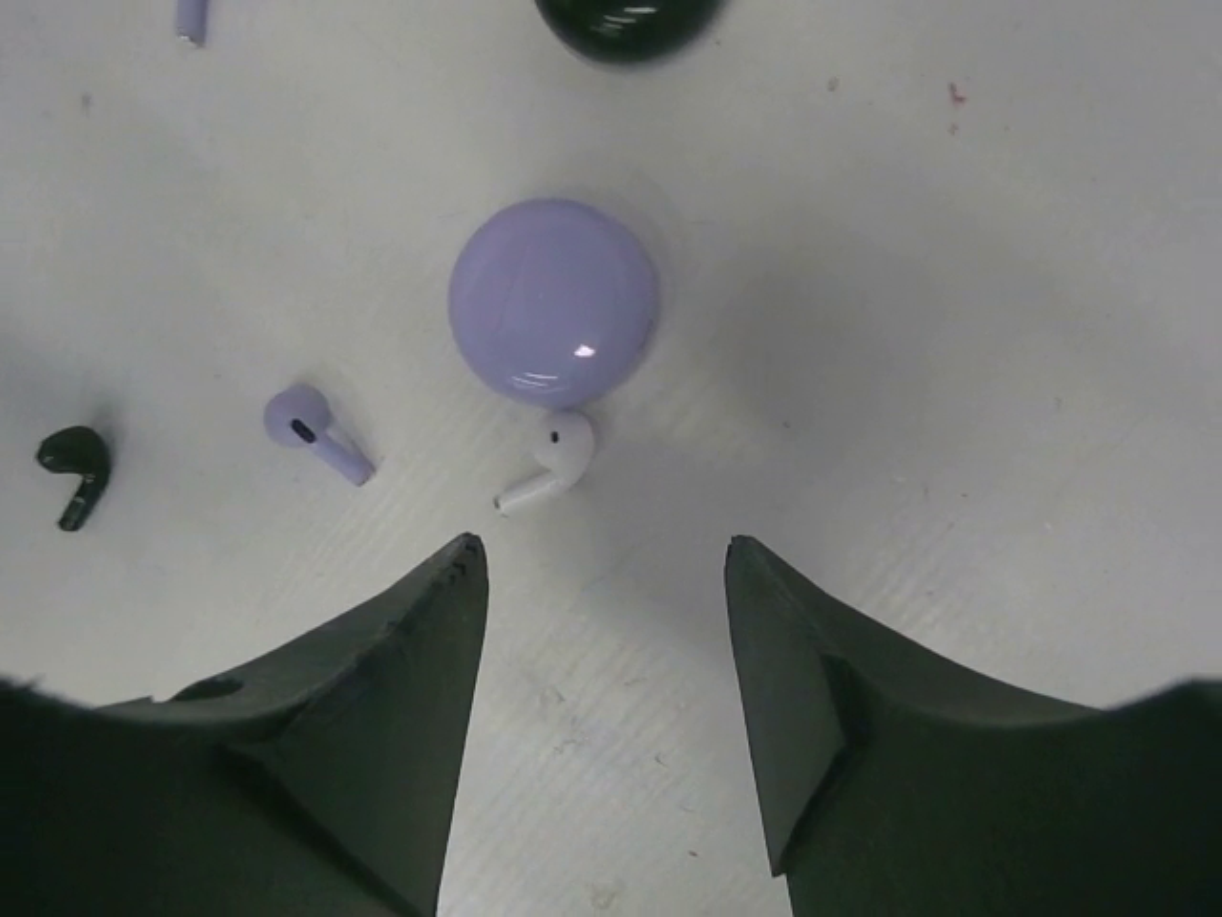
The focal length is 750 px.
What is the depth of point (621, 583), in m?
0.191
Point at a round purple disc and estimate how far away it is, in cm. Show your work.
Position in the image: (554, 285)
Edge pixels: (505, 394), (598, 210)
Span in pixels = √((598 − 505)² + (394 − 210)²) = 206 px
True span ≈ 4.8 cm
Distance = focal length × true span ÷ span in pixels = 750 × 4.8 ÷ 206 = 17.5 cm
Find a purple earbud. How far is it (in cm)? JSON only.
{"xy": [298, 419], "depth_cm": 19.2}
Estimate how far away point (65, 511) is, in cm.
21.7
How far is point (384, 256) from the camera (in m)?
0.198
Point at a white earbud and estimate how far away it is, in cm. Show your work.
Position in the image: (562, 449)
Edge pixels: (526, 509), (582, 415)
Span in pixels = √((582 − 526)² + (509 − 415)²) = 109 px
True span ≈ 2.9 cm
Distance = focal length × true span ÷ span in pixels = 750 × 2.9 ÷ 109 = 20.0 cm
